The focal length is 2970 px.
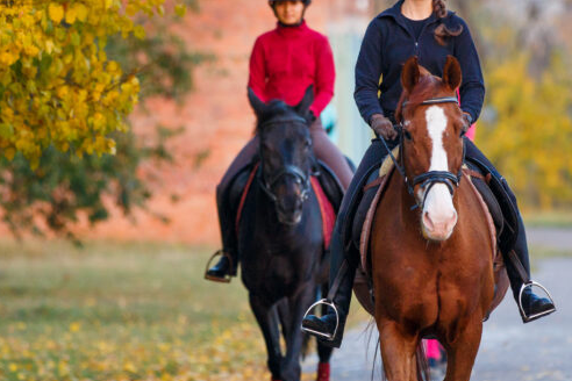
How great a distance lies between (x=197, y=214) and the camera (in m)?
64.6

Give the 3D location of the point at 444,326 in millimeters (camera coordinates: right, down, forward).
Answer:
(769, 662, 14360)

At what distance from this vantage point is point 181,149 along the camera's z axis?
6263 cm

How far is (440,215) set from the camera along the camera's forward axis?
1320cm

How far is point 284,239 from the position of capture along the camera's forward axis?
20.1 meters

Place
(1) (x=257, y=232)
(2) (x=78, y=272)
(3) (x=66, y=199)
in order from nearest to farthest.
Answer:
(1) (x=257, y=232)
(3) (x=66, y=199)
(2) (x=78, y=272)

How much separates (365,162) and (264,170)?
420 centimetres

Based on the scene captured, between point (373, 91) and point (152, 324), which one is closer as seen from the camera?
point (373, 91)

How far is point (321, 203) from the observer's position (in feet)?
68.9

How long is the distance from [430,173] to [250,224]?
700cm

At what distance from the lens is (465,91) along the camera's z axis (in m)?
15.1

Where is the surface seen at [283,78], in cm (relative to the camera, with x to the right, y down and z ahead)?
(-2, -79, 2087)

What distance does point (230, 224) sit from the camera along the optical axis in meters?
21.2

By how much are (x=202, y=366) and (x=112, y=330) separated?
6.37m

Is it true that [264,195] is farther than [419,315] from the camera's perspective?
Yes

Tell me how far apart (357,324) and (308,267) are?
53.0 feet

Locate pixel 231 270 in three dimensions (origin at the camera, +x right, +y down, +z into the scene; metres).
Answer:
(-0.39, 0.57, 21.23)

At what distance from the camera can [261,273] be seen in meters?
20.3

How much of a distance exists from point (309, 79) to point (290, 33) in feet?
1.59

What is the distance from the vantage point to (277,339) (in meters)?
20.5

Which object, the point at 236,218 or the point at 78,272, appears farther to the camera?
the point at 78,272

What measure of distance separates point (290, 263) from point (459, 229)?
6082 mm

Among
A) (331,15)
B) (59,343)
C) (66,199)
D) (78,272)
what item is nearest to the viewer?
(59,343)
